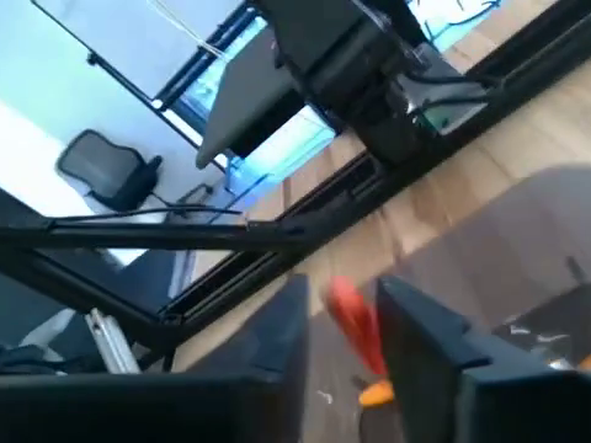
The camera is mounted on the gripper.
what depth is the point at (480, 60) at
It's roughly 37.1 cm from the lens.
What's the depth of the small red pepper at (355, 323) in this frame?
It's 11.8 cm away.
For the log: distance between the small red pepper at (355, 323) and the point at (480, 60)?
The distance is about 34.9 cm.
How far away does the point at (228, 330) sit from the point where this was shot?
Somewhere near 43.3 cm.
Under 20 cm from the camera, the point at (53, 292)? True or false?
False.
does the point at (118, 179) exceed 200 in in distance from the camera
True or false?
False.
